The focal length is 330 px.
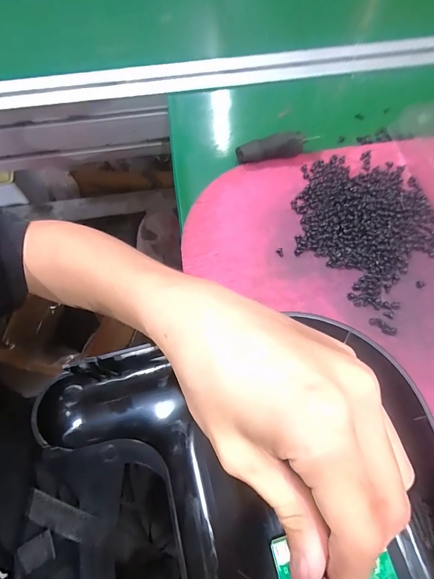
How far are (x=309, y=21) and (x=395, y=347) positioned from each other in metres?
1.02

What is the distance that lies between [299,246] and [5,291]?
23.0cm

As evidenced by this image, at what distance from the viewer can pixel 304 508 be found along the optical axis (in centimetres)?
12.9

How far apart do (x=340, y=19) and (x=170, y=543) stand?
1214 mm

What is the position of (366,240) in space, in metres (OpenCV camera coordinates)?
(0.112, -0.036, 0.248)

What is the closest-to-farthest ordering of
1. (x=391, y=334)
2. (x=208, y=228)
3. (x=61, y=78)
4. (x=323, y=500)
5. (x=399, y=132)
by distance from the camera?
(x=323, y=500), (x=391, y=334), (x=208, y=228), (x=399, y=132), (x=61, y=78)

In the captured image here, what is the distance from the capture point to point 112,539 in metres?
0.33

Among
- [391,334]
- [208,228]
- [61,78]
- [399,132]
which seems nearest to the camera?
[391,334]

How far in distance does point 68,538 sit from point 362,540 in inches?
12.61

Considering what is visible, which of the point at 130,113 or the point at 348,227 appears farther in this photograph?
the point at 130,113

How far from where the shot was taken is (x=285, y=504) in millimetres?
131

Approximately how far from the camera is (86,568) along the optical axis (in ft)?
1.02

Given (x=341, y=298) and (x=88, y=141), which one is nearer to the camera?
(x=341, y=298)

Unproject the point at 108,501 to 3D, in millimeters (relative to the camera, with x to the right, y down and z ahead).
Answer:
(-112, 220, 344)

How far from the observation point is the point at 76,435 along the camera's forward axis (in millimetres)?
201

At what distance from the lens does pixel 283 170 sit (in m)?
0.28

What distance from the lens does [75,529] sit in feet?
1.05

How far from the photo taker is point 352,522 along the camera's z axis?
0.11 meters

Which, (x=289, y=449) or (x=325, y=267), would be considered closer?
(x=289, y=449)

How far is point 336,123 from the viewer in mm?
306

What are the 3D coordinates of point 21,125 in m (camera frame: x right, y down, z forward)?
(-0.205, -0.171, 0.347)

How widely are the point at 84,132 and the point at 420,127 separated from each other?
13.19 inches

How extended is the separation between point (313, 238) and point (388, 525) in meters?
0.18
